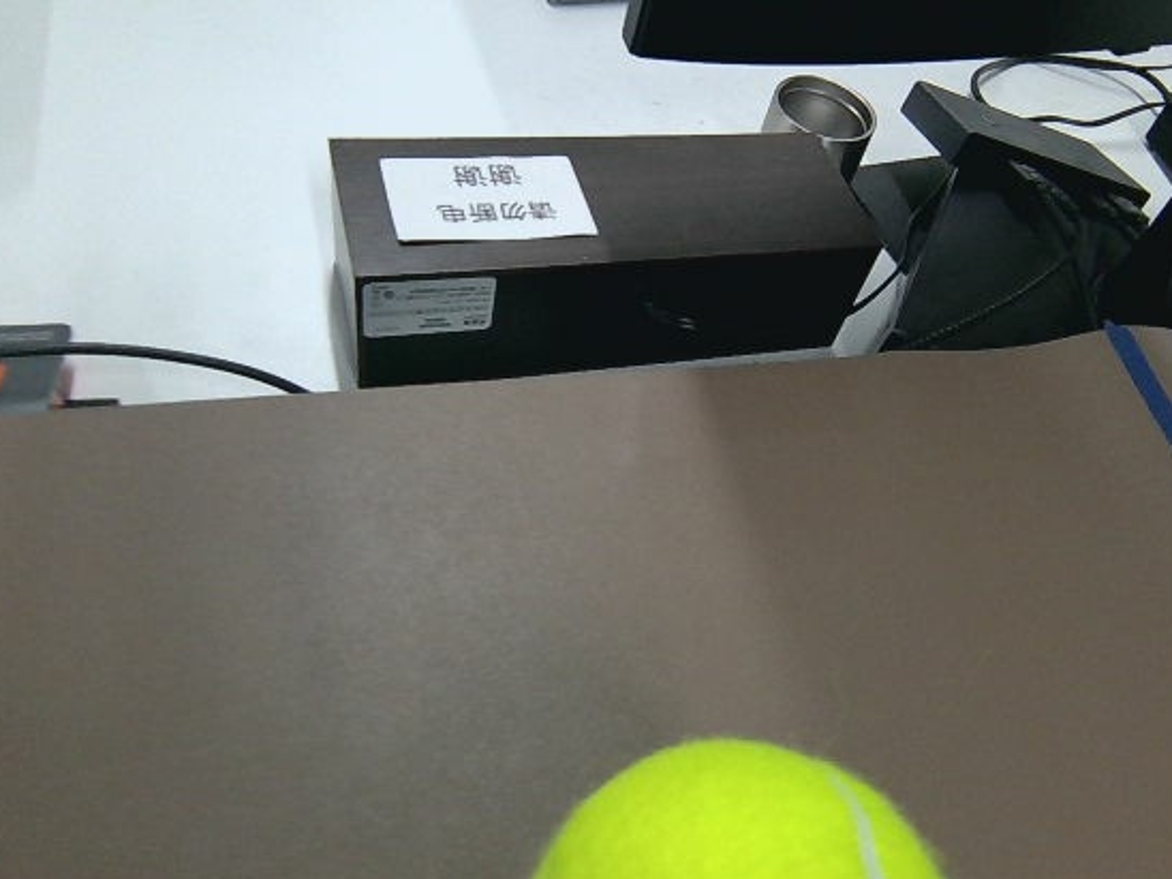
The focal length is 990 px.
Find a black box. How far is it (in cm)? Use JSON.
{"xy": [734, 244], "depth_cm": 40.9}
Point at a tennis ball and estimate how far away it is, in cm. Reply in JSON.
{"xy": [721, 828], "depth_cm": 12.2}
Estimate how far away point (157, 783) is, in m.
0.214
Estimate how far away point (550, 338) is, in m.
0.400
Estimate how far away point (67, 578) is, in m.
0.237
